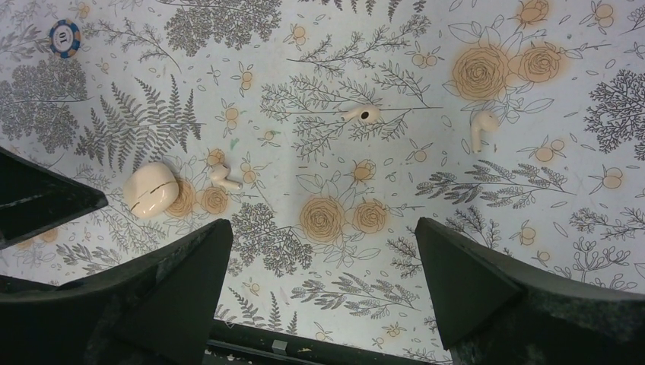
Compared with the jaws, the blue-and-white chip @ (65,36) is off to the left.
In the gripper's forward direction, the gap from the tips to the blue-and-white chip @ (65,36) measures 10 in.
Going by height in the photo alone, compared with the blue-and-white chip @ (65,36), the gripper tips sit lower.
